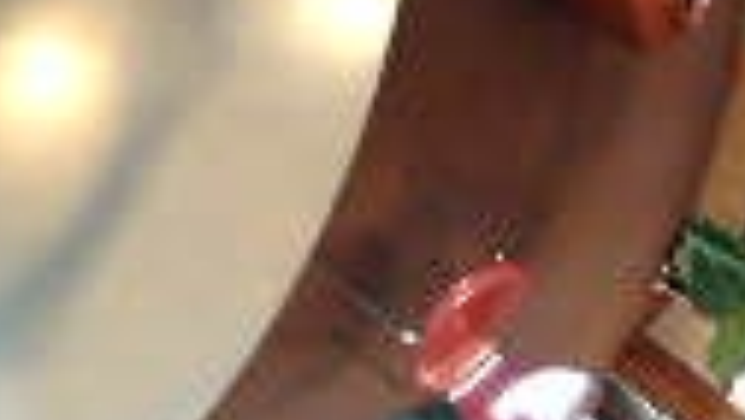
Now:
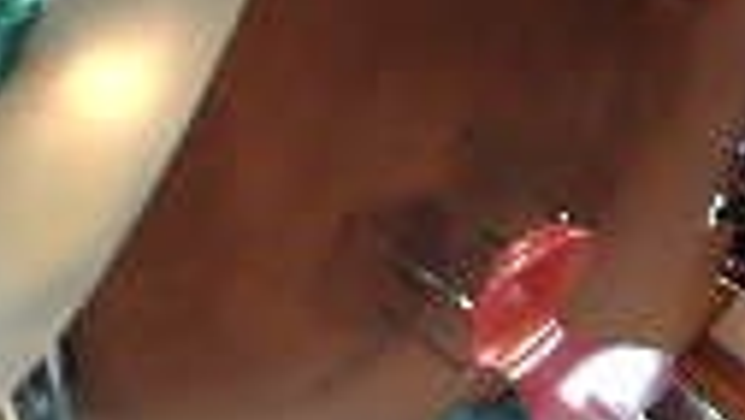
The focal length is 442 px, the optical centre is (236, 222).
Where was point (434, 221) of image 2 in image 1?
[380, 255]
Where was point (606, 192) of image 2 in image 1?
[545, 228]
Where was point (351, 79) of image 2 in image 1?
hidden
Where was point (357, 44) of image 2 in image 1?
hidden
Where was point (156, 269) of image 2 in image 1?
hidden
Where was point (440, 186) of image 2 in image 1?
[388, 221]
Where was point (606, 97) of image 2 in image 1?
[546, 133]
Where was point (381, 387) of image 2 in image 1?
[331, 401]
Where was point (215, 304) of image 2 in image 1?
hidden
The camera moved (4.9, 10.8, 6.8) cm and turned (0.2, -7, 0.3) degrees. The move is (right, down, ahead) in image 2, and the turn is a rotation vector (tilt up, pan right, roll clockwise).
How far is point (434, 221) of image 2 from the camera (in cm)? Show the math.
Same point in image 1: (380, 255)
Lens distortion: too large to triangulate
Estimated depth ≈ 131.1 cm
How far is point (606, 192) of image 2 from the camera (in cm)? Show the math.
Same point in image 1: (545, 228)
Lens distortion: too large to triangulate
Estimated depth ≈ 161.0 cm
